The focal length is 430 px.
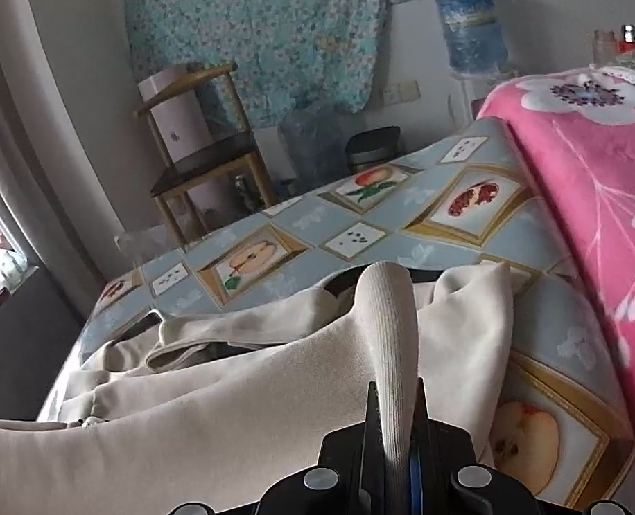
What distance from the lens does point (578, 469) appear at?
0.176 metres

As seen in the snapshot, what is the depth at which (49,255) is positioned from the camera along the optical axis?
1471 millimetres

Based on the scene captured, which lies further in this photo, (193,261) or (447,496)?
(193,261)

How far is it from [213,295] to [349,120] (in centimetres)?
158.4

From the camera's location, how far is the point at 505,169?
0.449 meters

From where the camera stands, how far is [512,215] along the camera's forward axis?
37.7cm

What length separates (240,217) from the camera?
80.65 inches

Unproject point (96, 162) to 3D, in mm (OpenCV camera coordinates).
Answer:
(-948, -406, 1595)

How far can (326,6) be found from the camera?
5.456 feet

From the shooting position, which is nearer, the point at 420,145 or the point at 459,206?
the point at 459,206

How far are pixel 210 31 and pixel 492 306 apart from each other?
1.964 meters

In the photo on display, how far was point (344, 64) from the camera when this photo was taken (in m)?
1.802

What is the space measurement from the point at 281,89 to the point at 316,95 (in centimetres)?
16.6

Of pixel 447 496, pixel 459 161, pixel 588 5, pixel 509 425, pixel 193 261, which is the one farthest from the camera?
pixel 588 5

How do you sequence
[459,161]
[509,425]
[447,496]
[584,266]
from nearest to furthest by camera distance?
1. [447,496]
2. [509,425]
3. [584,266]
4. [459,161]

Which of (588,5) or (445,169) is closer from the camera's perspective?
(445,169)

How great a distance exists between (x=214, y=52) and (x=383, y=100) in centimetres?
83.8

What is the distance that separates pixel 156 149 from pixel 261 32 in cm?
74.0

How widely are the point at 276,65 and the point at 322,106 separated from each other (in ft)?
1.023

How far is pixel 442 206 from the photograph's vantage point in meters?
0.472

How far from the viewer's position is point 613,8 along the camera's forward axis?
139.6cm

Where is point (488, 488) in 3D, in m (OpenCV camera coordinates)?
(0.031, 0.044, 0.067)

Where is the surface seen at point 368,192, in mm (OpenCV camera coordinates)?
(71, -93, 600)
